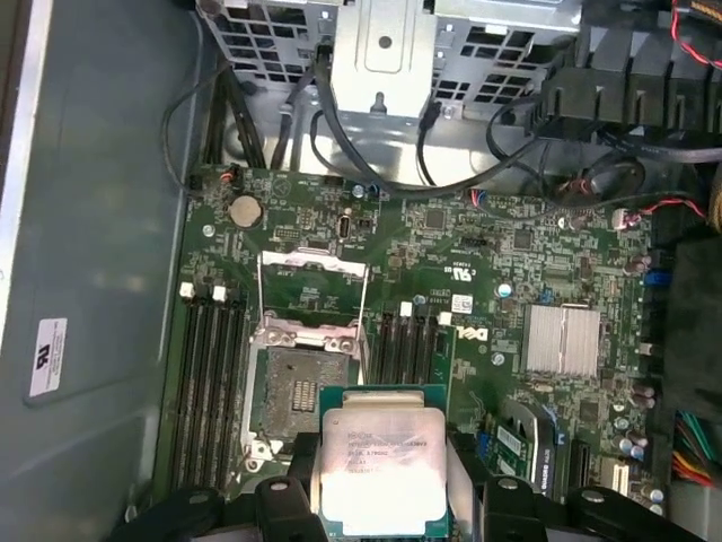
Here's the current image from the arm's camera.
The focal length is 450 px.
### Is the point at x=135, y=34 more remote from the camera than the point at x=156, y=391? Yes or no?
no

### What is the direct line distance between the point at x=135, y=34 and the point at x=668, y=258, in inches? Round it.
13

### I'd like the distance from the camera to the point at x=668, y=258. Report lengths in inches. Round it.
11

### quick q: the point at x=487, y=177 under 6.7 inches from the cam? Yes or no?
no

### For this image, determine the depth of the point at x=440, y=393. Report lengths in inches. Round it.
7

### Checking: how far is the point at x=133, y=258 from my camera right now, in inches? Round it.
9

